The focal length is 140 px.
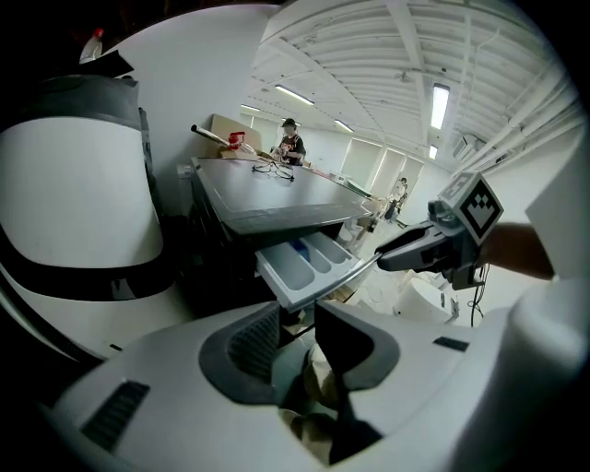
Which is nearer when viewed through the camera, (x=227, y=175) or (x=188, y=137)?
(x=227, y=175)

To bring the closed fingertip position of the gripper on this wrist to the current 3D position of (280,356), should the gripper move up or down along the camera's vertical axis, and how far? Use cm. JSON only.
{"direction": "down", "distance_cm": 65.7}

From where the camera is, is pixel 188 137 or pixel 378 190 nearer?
pixel 188 137

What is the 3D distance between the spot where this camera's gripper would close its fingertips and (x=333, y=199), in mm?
312

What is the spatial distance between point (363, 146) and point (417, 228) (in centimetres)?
688.4

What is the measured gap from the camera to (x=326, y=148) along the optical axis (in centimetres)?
570.9

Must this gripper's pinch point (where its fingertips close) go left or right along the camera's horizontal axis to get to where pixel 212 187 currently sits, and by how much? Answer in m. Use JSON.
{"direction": "left", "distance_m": 0.168}

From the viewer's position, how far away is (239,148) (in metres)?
0.754

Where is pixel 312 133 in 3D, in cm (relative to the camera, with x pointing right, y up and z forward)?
(77.8, 479.9, 563.1)

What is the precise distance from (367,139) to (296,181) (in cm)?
678.3

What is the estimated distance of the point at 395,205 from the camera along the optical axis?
15.008 feet

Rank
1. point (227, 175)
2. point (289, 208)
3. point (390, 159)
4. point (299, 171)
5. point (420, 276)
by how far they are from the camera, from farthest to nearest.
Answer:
1. point (390, 159)
2. point (420, 276)
3. point (299, 171)
4. point (227, 175)
5. point (289, 208)

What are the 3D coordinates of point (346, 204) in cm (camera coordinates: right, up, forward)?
(14.0, 8.6, 36.6)

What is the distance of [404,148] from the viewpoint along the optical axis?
4.082 meters

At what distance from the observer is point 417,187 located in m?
4.177

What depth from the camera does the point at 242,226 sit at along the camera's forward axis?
0.525ft

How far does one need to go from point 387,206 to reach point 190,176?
5.602 m

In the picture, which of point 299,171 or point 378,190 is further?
point 378,190

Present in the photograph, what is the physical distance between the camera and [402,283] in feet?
5.933

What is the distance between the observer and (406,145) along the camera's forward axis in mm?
3678

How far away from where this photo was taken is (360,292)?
1611mm

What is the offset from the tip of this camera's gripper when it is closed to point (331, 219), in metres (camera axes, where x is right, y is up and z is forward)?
(0.056, 0.081, 0.133)

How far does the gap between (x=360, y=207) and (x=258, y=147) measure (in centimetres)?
144.1

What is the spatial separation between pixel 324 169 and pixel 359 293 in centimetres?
608.1

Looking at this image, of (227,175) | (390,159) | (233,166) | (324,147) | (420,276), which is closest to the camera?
(227,175)

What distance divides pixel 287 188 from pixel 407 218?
20.586 feet

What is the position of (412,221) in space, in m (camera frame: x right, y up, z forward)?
(4.654, 0.535, 4.544)
